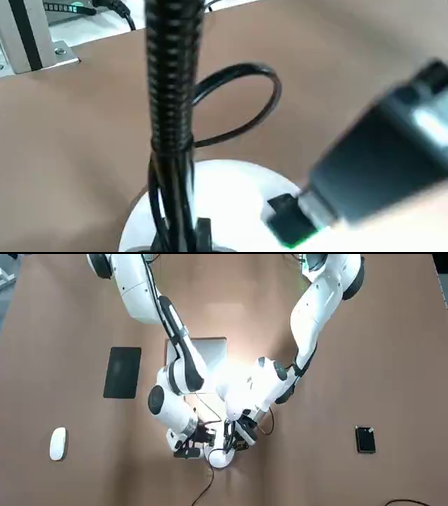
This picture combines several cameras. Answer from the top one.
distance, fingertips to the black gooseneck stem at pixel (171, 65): 5 in.
